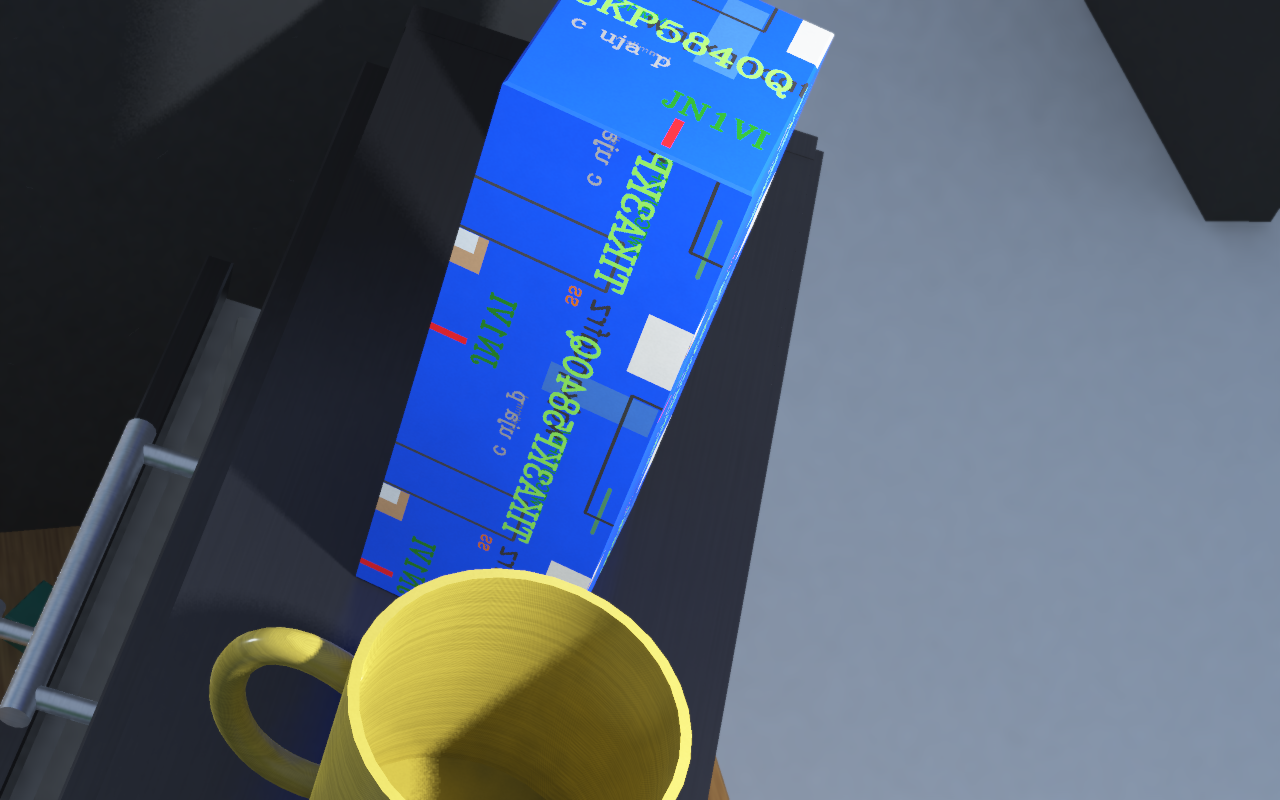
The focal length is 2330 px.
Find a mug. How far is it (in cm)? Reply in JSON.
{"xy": [475, 699], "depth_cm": 67.0}
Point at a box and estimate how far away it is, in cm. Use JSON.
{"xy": [585, 281], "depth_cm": 61.6}
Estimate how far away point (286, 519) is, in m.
0.739
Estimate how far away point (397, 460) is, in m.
0.688
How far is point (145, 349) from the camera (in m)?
1.127
